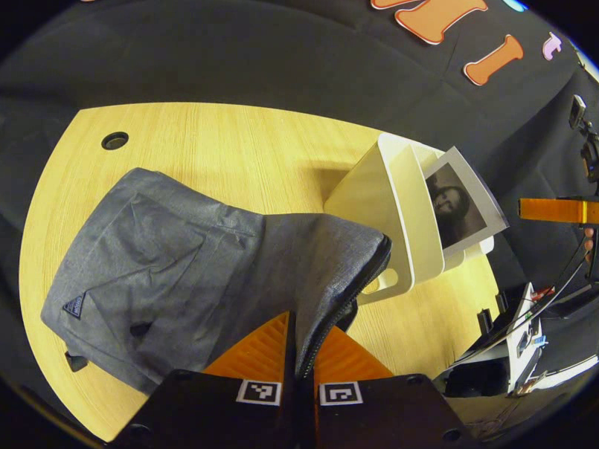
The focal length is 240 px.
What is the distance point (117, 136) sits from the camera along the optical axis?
0.357 metres

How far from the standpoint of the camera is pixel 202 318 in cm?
25.9

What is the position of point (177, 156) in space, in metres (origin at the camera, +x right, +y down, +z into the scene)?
(-0.229, -0.146, 0.391)

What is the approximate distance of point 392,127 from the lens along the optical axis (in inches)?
28.30

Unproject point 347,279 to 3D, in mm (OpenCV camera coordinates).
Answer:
(24, 31, 114)

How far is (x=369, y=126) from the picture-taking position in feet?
2.305

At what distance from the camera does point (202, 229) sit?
0.311m

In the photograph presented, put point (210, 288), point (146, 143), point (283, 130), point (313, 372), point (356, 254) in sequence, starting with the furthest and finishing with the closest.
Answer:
point (283, 130), point (146, 143), point (210, 288), point (356, 254), point (313, 372)

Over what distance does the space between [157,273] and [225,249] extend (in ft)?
0.332

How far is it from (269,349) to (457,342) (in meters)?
0.599

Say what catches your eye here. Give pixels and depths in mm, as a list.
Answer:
- grey schoolbag (178,272): 273 mm
- bookshelf (397,220): 294 mm

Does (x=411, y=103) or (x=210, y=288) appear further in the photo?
(x=411, y=103)

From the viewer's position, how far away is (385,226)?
0.316 meters

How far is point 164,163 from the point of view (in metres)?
0.373

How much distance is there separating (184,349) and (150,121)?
50.2cm

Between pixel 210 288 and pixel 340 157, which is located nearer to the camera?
pixel 210 288

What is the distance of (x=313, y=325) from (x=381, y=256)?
5.3 cm

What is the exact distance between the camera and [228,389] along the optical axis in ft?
0.197
